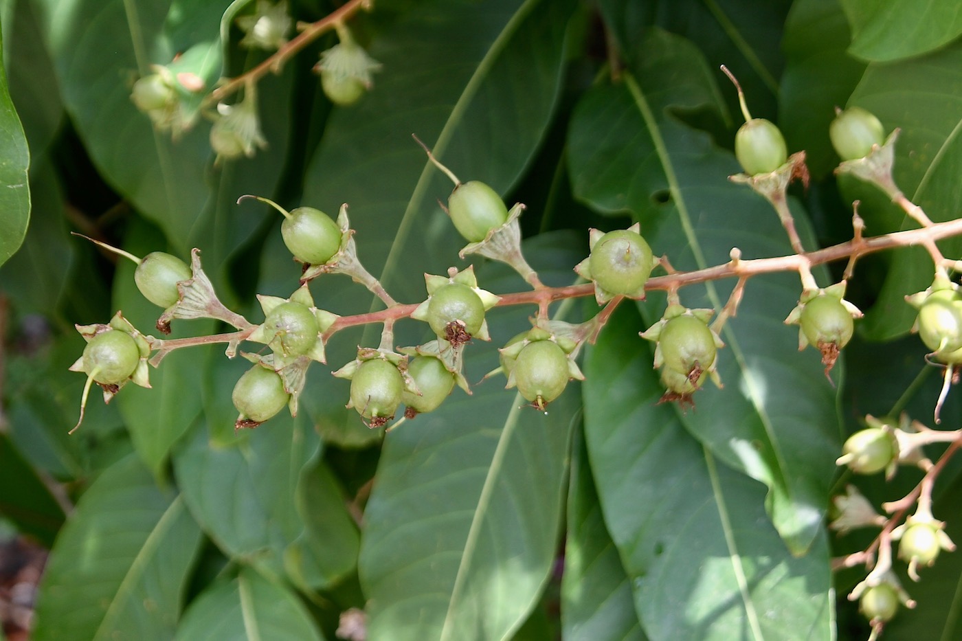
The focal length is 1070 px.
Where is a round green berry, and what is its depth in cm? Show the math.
Position in the image: (541, 372)
Opposite edges: (538, 407), (545, 341)
Span in the image = sqrt((545 - 538)^2 + (407 - 341)^2) = 66 px
Real span ≈ 1.5 cm
Depth = focal length * real span / span in the image = 1070 * 1.5 / 66 = 24.3 cm
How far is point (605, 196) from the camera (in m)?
0.327
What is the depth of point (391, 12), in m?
0.362
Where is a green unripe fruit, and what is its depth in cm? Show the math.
Position in the image: (620, 262)
Opposite edges: (612, 293), (629, 230)
Span in the image = sqrt((629 - 612)^2 + (293 - 230)^2) = 65 px
Real span ≈ 1.4 cm
Depth = focal length * real span / span in the image = 1070 * 1.4 / 65 = 23.0 cm
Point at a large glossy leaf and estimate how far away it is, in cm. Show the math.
Position in the image: (700, 235)
Opposite edges: (646, 36), (820, 528)
Span in the image = sqrt((820 - 646)^2 + (528 - 36)^2) = 522 px
Real span ≈ 15.1 cm
Depth = focal length * real span / span in the image = 1070 * 15.1 / 522 = 31.0 cm
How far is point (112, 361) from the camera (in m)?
0.234
